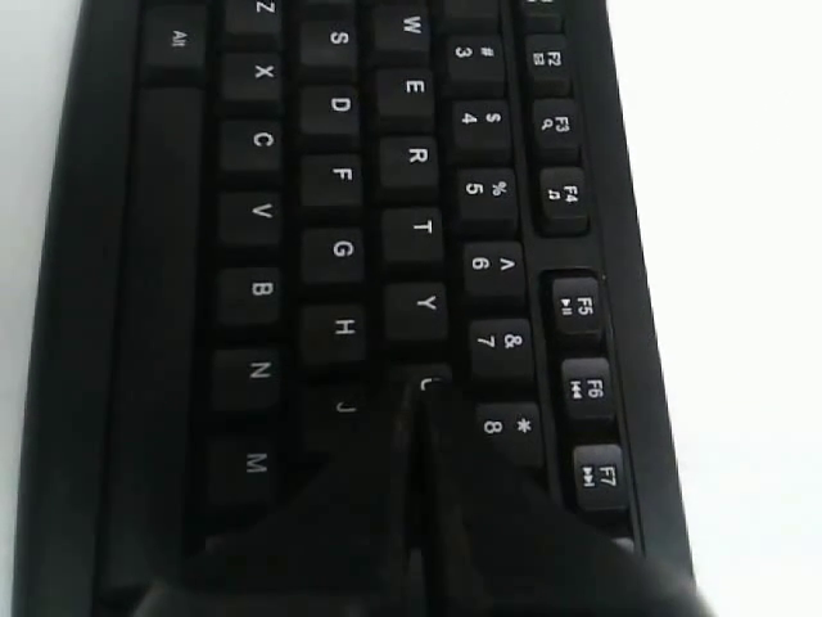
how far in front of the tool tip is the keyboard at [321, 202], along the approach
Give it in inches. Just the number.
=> 2
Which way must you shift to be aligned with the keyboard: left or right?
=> left
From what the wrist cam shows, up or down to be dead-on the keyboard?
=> up
